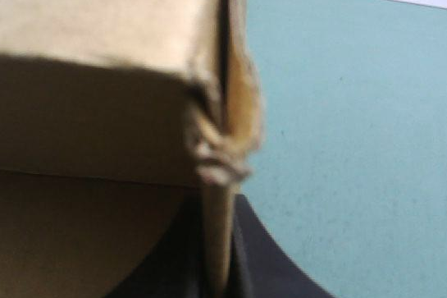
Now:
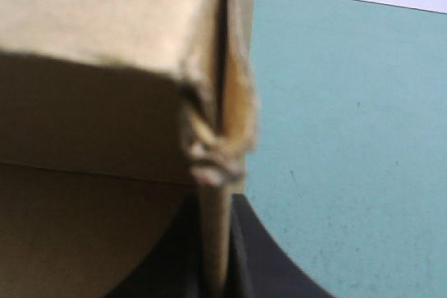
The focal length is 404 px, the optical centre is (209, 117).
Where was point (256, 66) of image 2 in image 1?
[250, 44]
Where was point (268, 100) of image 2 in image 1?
[260, 71]
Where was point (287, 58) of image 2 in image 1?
[277, 38]
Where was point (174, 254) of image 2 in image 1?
on the gripper
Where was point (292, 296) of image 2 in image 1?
on the gripper
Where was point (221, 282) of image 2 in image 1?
on the gripper
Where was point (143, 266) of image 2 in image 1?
on the gripper
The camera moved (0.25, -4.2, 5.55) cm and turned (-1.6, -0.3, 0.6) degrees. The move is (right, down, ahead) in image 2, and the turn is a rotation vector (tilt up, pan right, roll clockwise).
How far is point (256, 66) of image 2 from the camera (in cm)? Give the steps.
Same point in image 1: (250, 44)
Lens distortion: small
Corrected for the turn = (250, 44) rotated by (1.6, 0.3, -0.6) degrees = (252, 32)
Parallax in y = 32 - 66 = -34 px
Pixels from centre = 32 - 117 = -85 px
Depth = (focal length * move down - pixels from centre * move ahead) / parallax = (404 * (-4.2) - (-85) * 5.55) / (-34) = (-1696.8 - (-471.75)) / (-34) = -1225.05 / (-34) = 36.0 cm
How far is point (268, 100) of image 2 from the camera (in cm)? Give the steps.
Same point in image 1: (260, 71)
Lens distortion: small
Corrected for the turn = (260, 71) rotated by (1.6, 0.3, -0.6) degrees = (262, 59)
Parallax in y = 59 - 100 = -41 px
Pixels from centre = 59 - 117 = -58 px
Depth = (focal length * move down - pixels from centre * move ahead) / parallax = (404 * (-4.2) - (-58) * 5.55) / (-41) = (-1696.8 - (-321.9)) / (-41) = -1374.9 / (-41) = 33.5 cm
